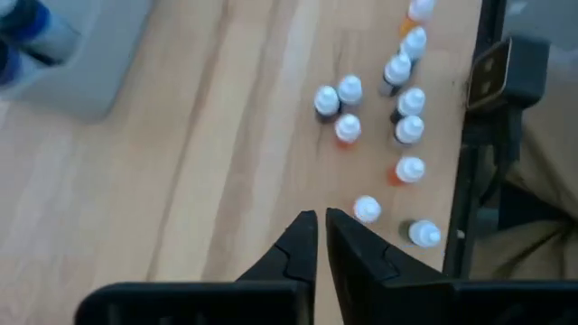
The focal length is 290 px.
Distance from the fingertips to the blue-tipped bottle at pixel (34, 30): 25.6 centimetres.
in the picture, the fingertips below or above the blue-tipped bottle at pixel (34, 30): Below.
